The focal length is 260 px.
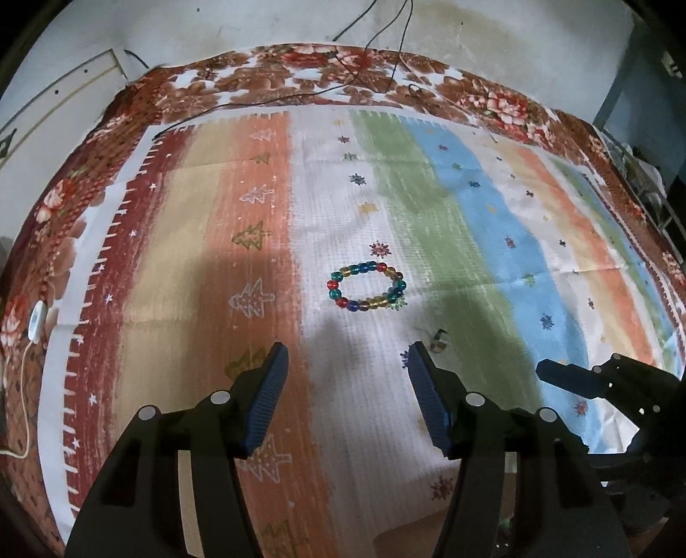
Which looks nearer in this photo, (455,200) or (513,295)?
(513,295)

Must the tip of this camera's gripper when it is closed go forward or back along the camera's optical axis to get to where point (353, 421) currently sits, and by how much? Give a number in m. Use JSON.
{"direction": "forward", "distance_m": 0.048}

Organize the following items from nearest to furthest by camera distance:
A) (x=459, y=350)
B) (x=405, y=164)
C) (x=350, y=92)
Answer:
(x=459, y=350) < (x=405, y=164) < (x=350, y=92)

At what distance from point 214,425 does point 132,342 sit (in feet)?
0.65

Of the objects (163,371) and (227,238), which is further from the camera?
(227,238)

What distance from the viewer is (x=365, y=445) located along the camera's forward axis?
0.17m

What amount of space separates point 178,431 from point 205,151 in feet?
1.34

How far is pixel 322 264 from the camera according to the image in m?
0.25

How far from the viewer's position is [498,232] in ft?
1.03

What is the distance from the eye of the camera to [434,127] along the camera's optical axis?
464 millimetres

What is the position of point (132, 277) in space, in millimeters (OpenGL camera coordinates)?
(-230, 6, -212)

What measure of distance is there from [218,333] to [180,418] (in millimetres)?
144

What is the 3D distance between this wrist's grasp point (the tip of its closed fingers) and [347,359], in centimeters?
7.9

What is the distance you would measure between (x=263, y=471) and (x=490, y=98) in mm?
1014

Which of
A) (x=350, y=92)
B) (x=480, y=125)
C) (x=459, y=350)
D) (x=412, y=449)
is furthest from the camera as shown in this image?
(x=480, y=125)

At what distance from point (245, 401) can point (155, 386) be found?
0.523 feet

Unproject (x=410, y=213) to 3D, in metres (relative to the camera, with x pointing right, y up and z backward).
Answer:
(0.076, 0.086, -0.307)

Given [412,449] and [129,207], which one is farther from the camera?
[129,207]

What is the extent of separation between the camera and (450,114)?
0.54 m

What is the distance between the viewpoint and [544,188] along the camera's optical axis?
1.400 feet

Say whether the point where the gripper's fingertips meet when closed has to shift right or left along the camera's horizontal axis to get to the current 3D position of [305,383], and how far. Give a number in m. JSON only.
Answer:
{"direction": "left", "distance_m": 0.032}

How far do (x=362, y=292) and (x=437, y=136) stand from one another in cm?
39.8

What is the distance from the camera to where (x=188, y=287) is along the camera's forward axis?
0.715 feet

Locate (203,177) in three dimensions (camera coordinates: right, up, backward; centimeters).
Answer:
(-19.6, 14.4, -29.9)

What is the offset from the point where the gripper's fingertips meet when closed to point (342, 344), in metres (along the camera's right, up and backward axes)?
(-0.004, -0.014, -0.082)

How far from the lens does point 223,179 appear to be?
0.983 feet

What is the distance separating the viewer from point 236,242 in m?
0.25
